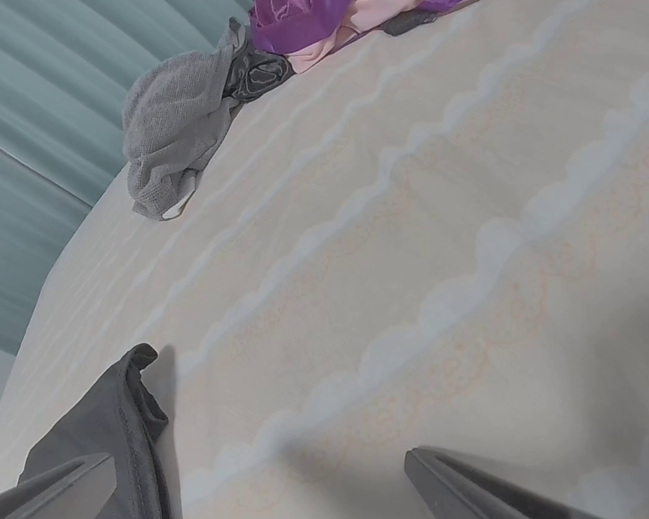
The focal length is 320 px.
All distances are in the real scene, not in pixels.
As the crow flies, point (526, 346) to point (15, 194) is 1.948 m.
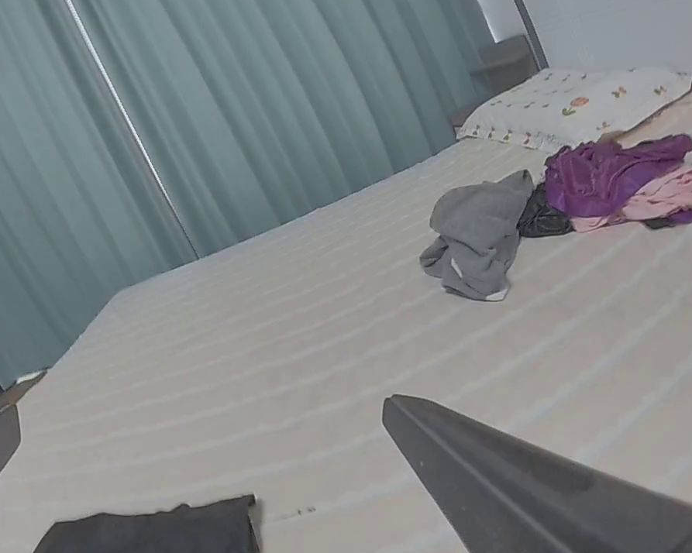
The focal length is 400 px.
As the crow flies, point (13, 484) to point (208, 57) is 1.628 m.
